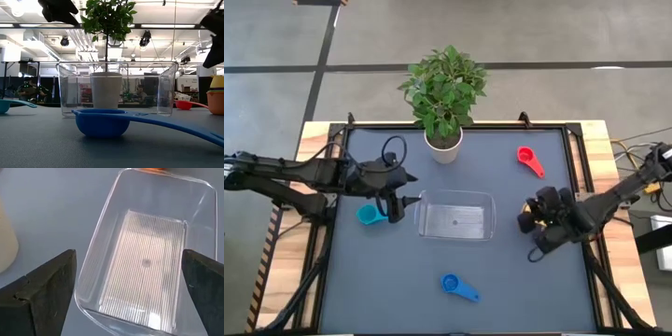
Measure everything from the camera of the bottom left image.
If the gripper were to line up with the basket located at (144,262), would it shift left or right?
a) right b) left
a)

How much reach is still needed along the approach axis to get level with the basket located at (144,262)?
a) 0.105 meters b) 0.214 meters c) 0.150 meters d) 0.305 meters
b)

